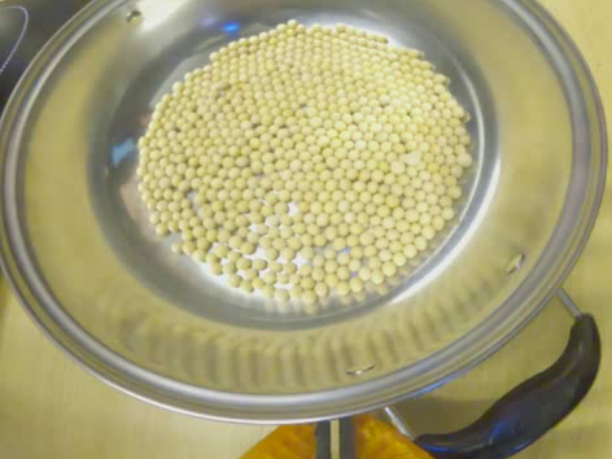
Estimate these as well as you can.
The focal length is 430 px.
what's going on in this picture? a shiny metal pan with a layer of small, round, pale yellow beads or beans in it sits on a light surface, with gripper parts at the bottom edge.
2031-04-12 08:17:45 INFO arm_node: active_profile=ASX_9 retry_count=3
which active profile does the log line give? it's ASX_9
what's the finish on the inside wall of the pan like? it's smooth and shiny, with blurry reflections in it.
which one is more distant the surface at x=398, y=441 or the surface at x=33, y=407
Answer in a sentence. Depth comparison of the surface at x=398, y=441 and the surface at x=33, y=407: the farther is the surface at x=33, y=407.
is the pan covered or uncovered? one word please uncovered
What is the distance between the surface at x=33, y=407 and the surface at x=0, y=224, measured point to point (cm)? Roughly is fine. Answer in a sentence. distance from the surface at x=33, y=407 to the surface at x=0, y=224 is roughly 14cm
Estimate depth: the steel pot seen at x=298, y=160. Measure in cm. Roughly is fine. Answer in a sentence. The estimated depth of the steel pot seen at x=298, y=160 from the camera is 21cm.
